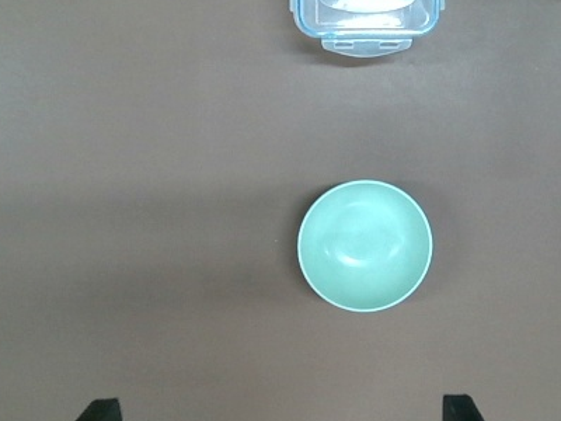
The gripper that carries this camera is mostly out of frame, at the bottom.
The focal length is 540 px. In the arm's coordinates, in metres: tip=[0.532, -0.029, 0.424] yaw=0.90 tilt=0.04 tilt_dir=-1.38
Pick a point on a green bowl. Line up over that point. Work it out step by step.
Green bowl: pixel (363, 242)
Spot straight below the gripper: (315, 210)
Gap right in the picture ≈ 0.051 m
Gap up in the picture ≈ -0.036 m
Picture right, in the arm's axes = (cos(yaw), sin(yaw)) = (cos(0.90), sin(0.90)) = (0.622, 0.783)
Picture up, in the arm's axes = (-sin(yaw), cos(yaw)) = (-0.783, 0.622)
Move = gap right * picture right + gap up * picture up = 0.051 * (0.622, 0.783) + (-0.036) * (-0.783, 0.622) = (0.060, 0.018) m
New position = tip + move = (0.532, -0.029) + (0.060, 0.018) = (0.592, -0.011) m
Length of the move = sqrt(0.060^2 + 0.018^2) = 0.063 m
Lined up before moving (within 0.02 m)? 0.063 >= 0.02, so no
